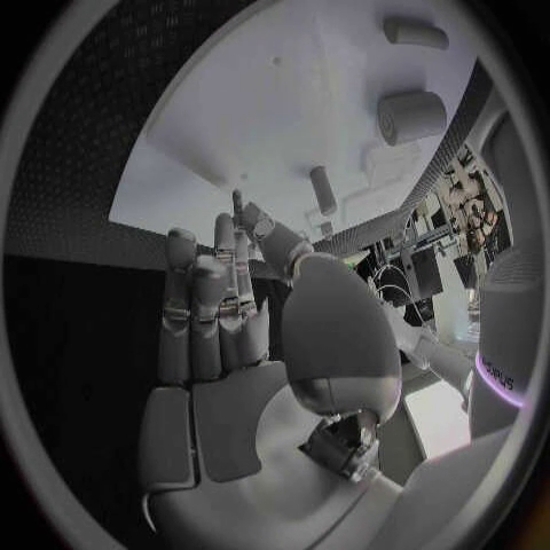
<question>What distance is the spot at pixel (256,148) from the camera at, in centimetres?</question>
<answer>about 10.0 cm</answer>
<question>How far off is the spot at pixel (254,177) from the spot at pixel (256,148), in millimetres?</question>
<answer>about 29 mm</answer>
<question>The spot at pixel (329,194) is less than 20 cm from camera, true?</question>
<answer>yes</answer>
